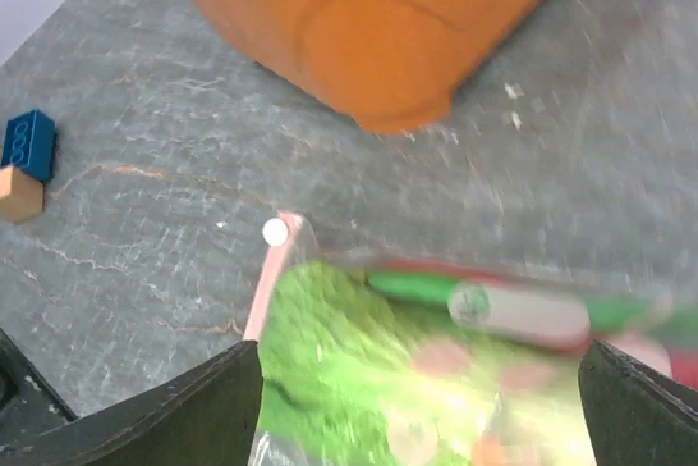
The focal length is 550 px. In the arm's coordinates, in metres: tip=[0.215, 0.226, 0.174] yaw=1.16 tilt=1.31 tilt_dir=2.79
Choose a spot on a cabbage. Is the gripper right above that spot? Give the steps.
Cabbage: pixel (339, 351)
Going straight down, the gripper lands at: (463, 407)
Offset right in the picture ≈ -0.061 m
Offset up in the picture ≈ 0.033 m
Picture right, in the arm's axes = (cos(yaw), sin(yaw)) = (cos(1.16), sin(1.16)) = (0.399, 0.917)
Picture up, in the arm's axes = (-sin(yaw), cos(yaw)) = (-0.917, 0.399)
Move = offset right * picture right + offset up * picture up = -0.061 * (0.399, 0.917) + 0.033 * (-0.917, 0.399) = (-0.055, -0.043) m
New position = tip + move = (0.215, 0.226) + (-0.055, -0.043) = (0.160, 0.183) m
Distance to move = sqrt((-0.055)^2 + (-0.043)^2) = 0.070 m
Lined up (within 0.02 m)? 0.070 >= 0.02, so no
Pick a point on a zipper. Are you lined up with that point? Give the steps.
Zipper: pixel (267, 279)
Going straight down, the gripper lands at: (463, 407)
Offset right in the picture ≈ -0.129 m
Offset up in the picture ≈ 0.096 m
Picture right, in the arm's axes = (cos(yaw), sin(yaw)) = (cos(1.16), sin(1.16)) = (0.399, 0.917)
Picture up, in the arm's axes = (-sin(yaw), cos(yaw)) = (-0.917, 0.399)
Move = offset right * picture right + offset up * picture up = -0.129 * (0.399, 0.917) + 0.096 * (-0.917, 0.399) = (-0.140, -0.080) m
New position = tip + move = (0.215, 0.226) + (-0.140, -0.080) = (0.075, 0.146) m
Distance to move = sqrt((-0.140)^2 + (-0.080)^2) = 0.161 m
Lined up (within 0.02 m)? 0.161 >= 0.02, so no
